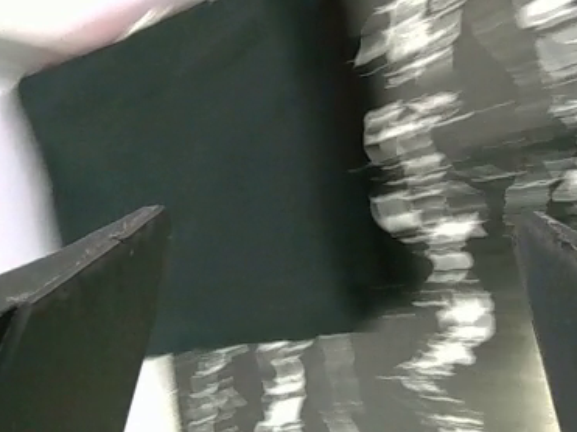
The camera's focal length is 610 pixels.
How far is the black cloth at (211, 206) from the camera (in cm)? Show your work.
True span ≈ 22.5 cm
Edge pixels: (176, 15), (237, 343)
Span in the image = √((237 − 176)² + (343 − 15)²) = 334 px
Depth = focal length × true span / span in the image = 610 × 22.5 / 334 = 41.1 cm
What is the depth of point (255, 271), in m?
0.373
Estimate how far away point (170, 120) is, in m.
0.421
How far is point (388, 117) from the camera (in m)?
0.390
